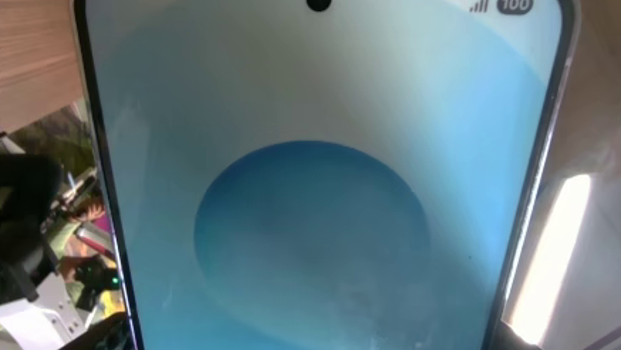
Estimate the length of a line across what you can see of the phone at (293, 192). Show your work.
Actual size ~ 7.1 cm
Endpoints: (105, 190), (531, 195)
Size in the image = sqrt((531 - 105)**2 + (195 - 190)**2) = 426 px
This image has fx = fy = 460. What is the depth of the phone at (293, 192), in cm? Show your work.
Depth = focal length * actual size / size in the image = 460 * 7.1 / 426 = 7.7 cm
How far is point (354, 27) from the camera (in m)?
0.067
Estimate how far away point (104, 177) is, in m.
0.077
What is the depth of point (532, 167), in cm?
7.4
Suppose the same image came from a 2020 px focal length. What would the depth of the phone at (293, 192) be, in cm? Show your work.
Depth = focal length * actual size / size in the image = 2020 * 7.1 / 426 = 33.7 cm
